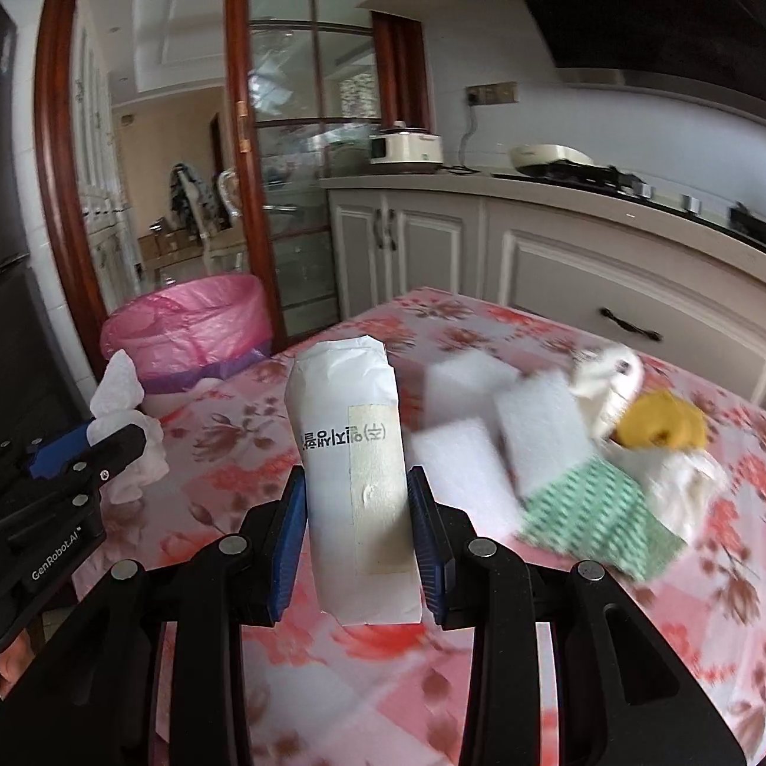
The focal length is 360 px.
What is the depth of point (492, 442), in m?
0.221
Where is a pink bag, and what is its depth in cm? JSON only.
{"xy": [185, 333], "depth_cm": 37.1}
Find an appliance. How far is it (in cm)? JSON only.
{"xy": [401, 150], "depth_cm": 110.3}
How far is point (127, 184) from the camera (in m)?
3.879
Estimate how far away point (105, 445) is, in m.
0.142
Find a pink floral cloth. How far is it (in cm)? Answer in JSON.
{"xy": [336, 695], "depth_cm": 14.1}
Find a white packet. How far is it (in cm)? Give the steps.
Pixel: (342, 386)
Endpoints: (306, 490), (405, 477)
Span in pixels = sqrt((405 - 306)^2 + (490 - 477)^2) = 100 px
True span: about 3.1 cm
Distance = focal length * true span / span in pixels = 360 * 3.1 / 100 = 11.2 cm
